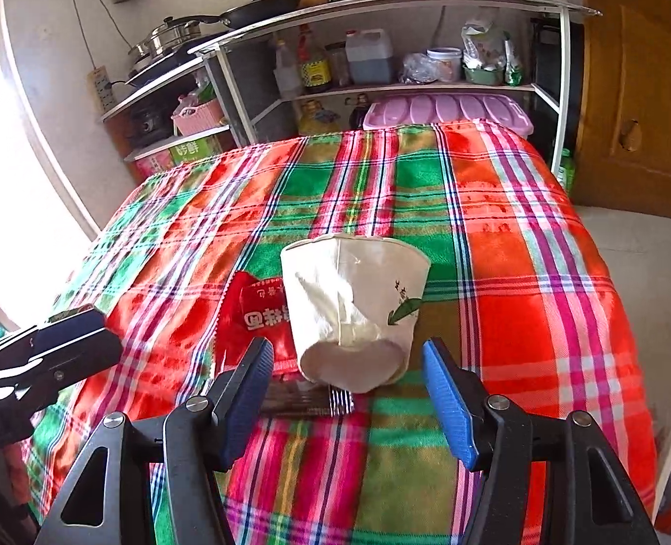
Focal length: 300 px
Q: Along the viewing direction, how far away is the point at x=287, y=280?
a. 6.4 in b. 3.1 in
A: a
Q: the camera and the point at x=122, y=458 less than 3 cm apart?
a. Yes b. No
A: b
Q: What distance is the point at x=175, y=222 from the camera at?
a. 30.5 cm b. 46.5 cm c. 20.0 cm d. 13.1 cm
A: a
